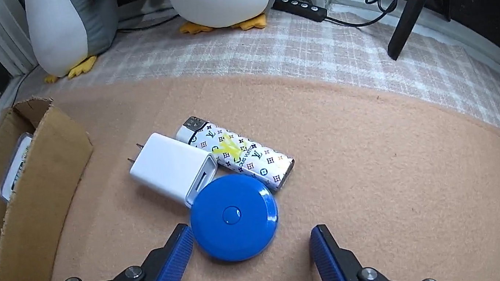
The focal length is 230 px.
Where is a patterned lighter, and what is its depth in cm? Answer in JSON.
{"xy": [236, 152], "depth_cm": 14.2}
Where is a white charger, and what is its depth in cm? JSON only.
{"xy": [171, 167], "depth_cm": 12.9}
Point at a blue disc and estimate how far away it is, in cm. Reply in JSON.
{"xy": [234, 213], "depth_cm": 12.1}
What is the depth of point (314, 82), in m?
0.172
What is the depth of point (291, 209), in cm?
13.3
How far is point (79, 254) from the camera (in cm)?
13.5
